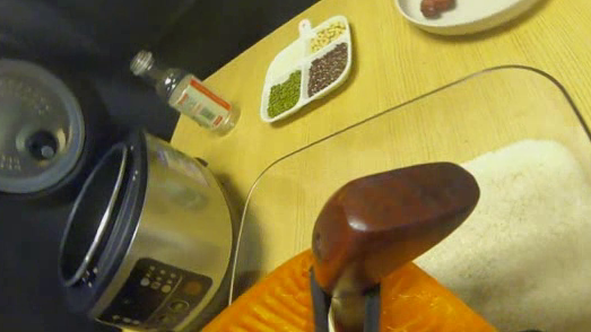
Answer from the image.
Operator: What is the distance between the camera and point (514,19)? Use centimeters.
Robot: 27.4 centimeters
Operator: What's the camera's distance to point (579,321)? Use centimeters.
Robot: 15.0 centimeters
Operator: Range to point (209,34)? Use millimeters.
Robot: 748 millimeters
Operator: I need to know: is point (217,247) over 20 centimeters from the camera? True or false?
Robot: true
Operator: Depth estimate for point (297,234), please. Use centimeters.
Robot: 36.4 centimeters
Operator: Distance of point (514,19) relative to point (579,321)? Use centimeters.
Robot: 30.2 centimeters
